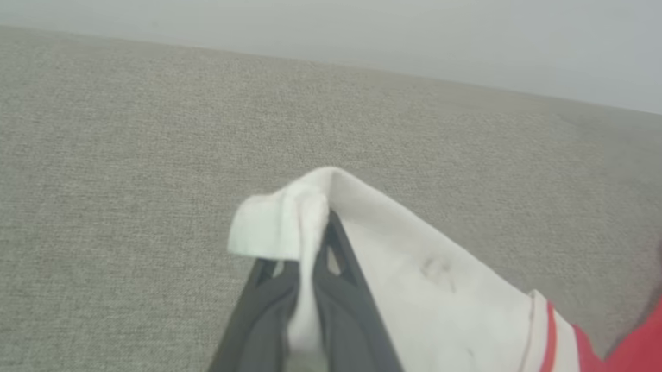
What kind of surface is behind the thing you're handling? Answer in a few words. Grey woven fabric
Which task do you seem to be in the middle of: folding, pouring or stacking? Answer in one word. Folding
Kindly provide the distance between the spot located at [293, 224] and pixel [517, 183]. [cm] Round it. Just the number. 26
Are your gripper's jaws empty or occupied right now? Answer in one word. Occupied
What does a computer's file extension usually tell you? The type of file
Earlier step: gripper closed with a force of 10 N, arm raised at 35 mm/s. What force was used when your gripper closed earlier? 10 N
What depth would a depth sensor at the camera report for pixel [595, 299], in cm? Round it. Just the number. 24
